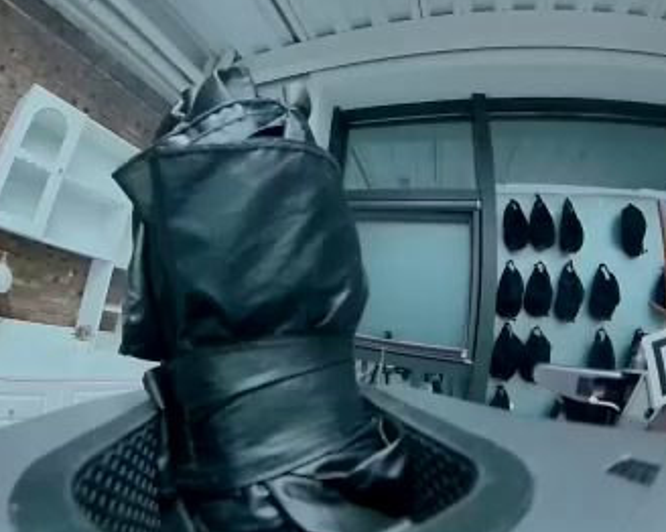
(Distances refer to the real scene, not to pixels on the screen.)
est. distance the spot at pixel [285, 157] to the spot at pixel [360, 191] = 1.88m
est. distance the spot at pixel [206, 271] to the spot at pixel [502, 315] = 1.79m
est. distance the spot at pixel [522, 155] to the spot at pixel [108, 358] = 2.71m
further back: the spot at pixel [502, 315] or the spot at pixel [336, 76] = The spot at pixel [336, 76]
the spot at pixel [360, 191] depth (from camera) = 1.91m
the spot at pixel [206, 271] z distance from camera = 0.09m
